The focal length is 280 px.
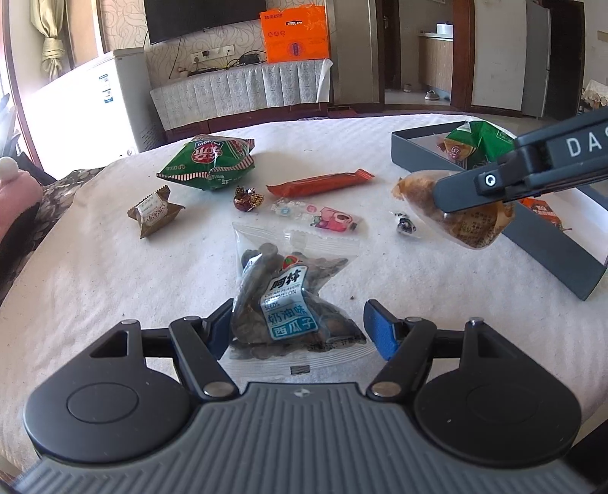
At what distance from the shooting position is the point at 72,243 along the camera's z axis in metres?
0.290

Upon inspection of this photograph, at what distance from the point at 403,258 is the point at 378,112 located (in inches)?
91.32

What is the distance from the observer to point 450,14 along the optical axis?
2.460m

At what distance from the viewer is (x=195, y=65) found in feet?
5.963

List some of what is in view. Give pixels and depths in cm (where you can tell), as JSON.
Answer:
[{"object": "red-gold foil candy", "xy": [246, 199], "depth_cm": 28.3}, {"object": "grey box", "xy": [551, 262]}, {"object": "green chips bag", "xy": [207, 163], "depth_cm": 30.5}, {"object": "small panda candy", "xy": [406, 223], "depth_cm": 24.0}, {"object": "brown wrapped sweet", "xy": [151, 212], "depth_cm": 28.0}, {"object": "orange bar", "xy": [319, 182], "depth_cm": 30.9}]

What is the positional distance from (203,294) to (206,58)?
2.250m

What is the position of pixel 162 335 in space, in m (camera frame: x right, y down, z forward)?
(-0.050, 0.035, 0.086)

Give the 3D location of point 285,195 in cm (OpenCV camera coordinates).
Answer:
(-1.9, -4.3, 29.5)

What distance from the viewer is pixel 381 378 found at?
63mm

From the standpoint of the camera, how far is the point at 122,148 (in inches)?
61.17

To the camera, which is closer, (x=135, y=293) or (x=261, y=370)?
(x=261, y=370)

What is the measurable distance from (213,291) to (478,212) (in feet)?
0.636

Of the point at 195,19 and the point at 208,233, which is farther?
the point at 195,19

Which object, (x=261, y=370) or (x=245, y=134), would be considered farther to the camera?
(x=245, y=134)

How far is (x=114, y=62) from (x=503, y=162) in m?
1.943

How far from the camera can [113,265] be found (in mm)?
249

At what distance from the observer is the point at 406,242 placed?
23.9 cm

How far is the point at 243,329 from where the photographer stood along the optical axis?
130 millimetres
